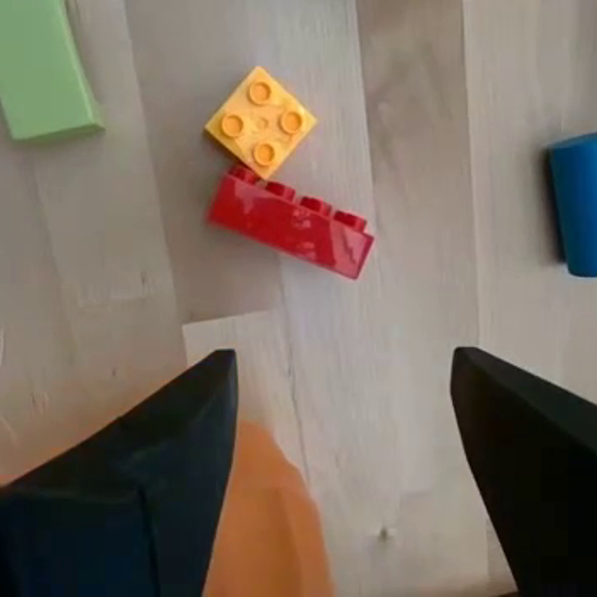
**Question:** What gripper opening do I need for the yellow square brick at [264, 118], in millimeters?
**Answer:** 32 mm

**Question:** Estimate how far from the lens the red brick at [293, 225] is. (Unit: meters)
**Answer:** 0.215 m

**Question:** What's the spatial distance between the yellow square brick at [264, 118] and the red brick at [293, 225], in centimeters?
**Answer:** 4.3 cm

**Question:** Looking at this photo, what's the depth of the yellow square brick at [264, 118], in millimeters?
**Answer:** 214 mm

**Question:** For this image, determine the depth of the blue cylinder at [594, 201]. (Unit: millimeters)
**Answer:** 241 mm

